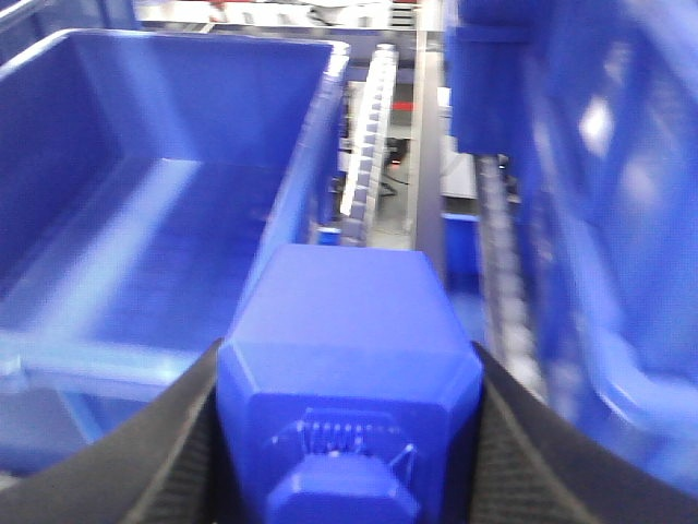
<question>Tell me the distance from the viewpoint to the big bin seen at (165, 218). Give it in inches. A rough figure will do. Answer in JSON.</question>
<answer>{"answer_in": 25}</answer>
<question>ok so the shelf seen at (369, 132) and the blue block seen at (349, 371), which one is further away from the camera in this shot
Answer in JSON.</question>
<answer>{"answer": "shelf"}</answer>
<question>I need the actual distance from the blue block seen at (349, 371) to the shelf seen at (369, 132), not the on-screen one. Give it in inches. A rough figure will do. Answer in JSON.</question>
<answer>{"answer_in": 29}</answer>
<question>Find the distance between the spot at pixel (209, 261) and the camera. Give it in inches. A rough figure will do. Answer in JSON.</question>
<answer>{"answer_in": 22}</answer>
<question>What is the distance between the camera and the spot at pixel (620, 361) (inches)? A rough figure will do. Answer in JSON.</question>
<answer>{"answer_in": 11}</answer>
